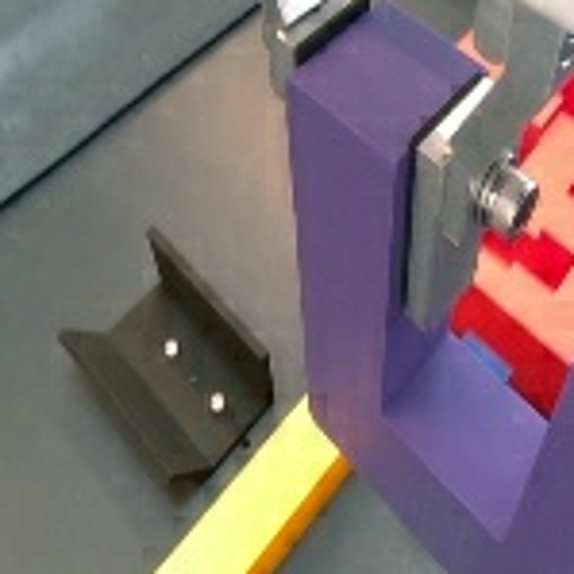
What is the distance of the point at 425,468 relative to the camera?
0.157 metres

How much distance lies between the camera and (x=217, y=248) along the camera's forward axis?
497 mm

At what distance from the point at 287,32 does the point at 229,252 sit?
36.5 cm

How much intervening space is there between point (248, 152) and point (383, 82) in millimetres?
426

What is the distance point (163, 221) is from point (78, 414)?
14.2cm

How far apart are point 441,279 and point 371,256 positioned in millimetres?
16

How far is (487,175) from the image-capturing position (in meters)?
0.110

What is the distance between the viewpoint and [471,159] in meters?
0.109

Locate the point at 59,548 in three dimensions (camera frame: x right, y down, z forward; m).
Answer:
(-0.145, 0.126, 0.389)

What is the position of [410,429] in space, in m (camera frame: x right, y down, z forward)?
(0.034, 0.030, 0.162)

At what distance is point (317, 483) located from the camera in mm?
358

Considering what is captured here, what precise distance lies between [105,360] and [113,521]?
84 millimetres

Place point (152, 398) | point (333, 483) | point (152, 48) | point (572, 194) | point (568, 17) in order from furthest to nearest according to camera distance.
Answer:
point (152, 48), point (572, 194), point (152, 398), point (333, 483), point (568, 17)

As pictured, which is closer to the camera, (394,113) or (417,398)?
(394,113)

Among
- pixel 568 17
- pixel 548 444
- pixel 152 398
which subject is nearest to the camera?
pixel 568 17

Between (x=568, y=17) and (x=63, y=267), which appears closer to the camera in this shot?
(x=568, y=17)

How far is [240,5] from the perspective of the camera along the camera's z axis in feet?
2.073

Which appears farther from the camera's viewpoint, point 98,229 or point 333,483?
point 98,229

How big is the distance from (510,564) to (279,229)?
14.68 inches

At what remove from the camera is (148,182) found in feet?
1.765

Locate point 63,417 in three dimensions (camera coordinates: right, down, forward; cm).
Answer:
(-15.6, 7.0, 43.5)

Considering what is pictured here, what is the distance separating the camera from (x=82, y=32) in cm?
56.4

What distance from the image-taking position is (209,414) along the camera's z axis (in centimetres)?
41.9
